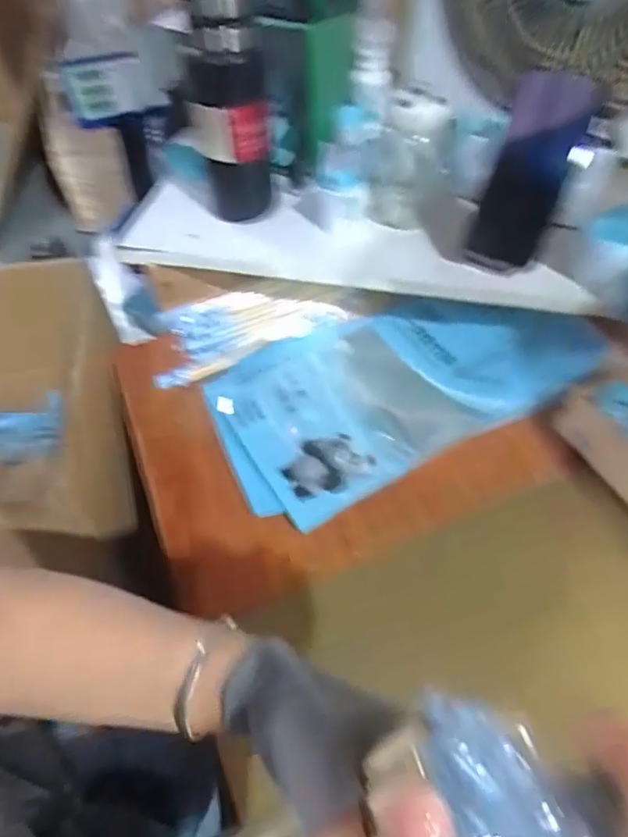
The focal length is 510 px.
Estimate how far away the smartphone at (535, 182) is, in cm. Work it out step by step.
Edge pixels: (570, 72), (485, 267)
Physical size across the line of sight ~ 20.9 cm
Apparent size = sqrt((570 - 485)**2 + (267 - 72)**2) = 213 px
Depth = focal length * physical size / apparent size = 510 * 20.9 / 213 = 50.0 cm
